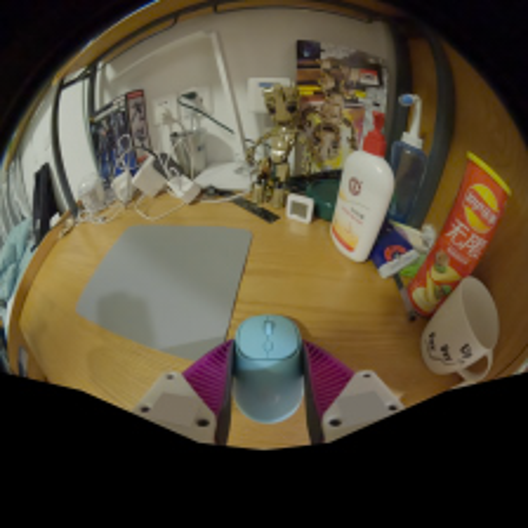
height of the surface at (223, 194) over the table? It's 0.0 cm up.
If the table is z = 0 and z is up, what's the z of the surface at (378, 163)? Its height is 14.3 cm.
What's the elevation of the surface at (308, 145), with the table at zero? It's 9.6 cm up.
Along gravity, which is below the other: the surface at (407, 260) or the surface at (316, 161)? It's the surface at (407, 260).
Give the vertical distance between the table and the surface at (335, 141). It's 11.2 cm up.
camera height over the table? It's 20.3 cm up.
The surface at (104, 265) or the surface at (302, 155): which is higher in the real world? It's the surface at (302, 155).
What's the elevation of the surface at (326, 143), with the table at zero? It's 10.4 cm up.
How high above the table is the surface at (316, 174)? It's 3.1 cm up.
